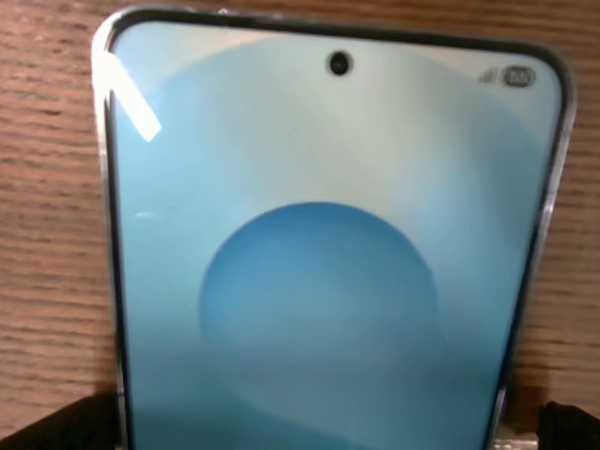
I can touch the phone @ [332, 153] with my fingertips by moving 0.0 centimetres to the right, 5.3 centimetres up and 0.7 centimetres forward.
